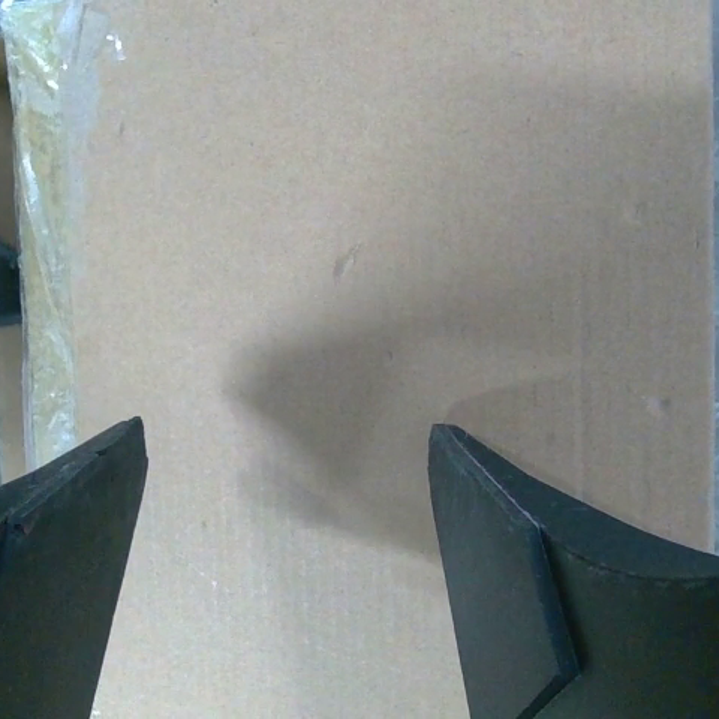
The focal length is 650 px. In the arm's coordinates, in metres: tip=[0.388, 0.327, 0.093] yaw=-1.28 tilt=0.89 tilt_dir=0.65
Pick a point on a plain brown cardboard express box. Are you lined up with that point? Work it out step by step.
Plain brown cardboard express box: at (397, 240)
Where the gripper would land if it went straight down: (315, 428)
Offset right in the picture ≈ 0.020 m
Offset up in the picture ≈ 0.045 m
Picture right, in the arm's axes = (cos(yaw), sin(yaw)) = (cos(-1.28), sin(-1.28)) = (0.287, -0.958)
Picture up, in the arm's axes = (-sin(yaw), cos(yaw)) = (0.958, 0.287)
Move = offset right * picture right + offset up * picture up = 0.020 * (0.287, -0.958) + 0.045 * (0.958, 0.287) = (0.049, -0.006) m
New position = tip + move = (0.388, 0.327) + (0.049, -0.006) = (0.437, 0.321) m
Distance to move = sqrt(0.049^2 + (-0.006)^2) = 0.049 m
Lined up (within 0.02 m)? 0.049 >= 0.02, so no
